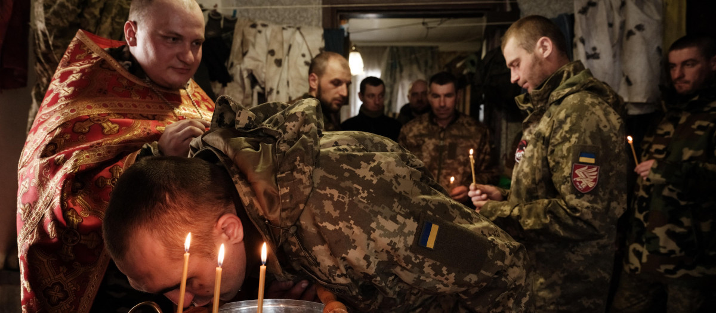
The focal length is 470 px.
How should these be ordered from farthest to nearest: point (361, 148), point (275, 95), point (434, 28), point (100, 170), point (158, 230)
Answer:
point (434, 28) > point (275, 95) > point (100, 170) > point (361, 148) > point (158, 230)

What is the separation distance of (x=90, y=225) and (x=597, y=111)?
2079mm

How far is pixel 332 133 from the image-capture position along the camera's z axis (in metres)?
1.32

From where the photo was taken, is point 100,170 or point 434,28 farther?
point 434,28

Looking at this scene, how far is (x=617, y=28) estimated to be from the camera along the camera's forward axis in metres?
3.47

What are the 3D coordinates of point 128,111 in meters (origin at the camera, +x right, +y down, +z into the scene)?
(-1.00, -0.19, 2.04)

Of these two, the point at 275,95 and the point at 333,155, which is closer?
the point at 333,155

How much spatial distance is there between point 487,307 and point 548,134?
3.89ft

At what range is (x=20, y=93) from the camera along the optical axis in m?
3.12

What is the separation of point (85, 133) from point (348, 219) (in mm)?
1335

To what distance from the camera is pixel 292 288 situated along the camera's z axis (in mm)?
1276

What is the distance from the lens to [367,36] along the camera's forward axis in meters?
8.04

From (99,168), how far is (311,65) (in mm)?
2178

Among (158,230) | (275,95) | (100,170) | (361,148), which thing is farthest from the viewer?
(275,95)

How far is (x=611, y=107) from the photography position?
7.14 feet

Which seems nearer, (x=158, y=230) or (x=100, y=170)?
(x=158, y=230)

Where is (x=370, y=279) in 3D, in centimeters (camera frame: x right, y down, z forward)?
(3, 31, 117)

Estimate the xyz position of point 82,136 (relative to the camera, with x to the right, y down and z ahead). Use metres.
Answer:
(-1.09, -0.08, 1.87)

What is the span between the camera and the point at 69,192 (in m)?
1.67

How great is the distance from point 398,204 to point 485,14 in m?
3.61

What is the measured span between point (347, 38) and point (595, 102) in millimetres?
2851

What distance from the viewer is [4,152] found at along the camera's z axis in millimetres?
3025

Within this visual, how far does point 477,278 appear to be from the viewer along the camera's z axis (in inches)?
46.6
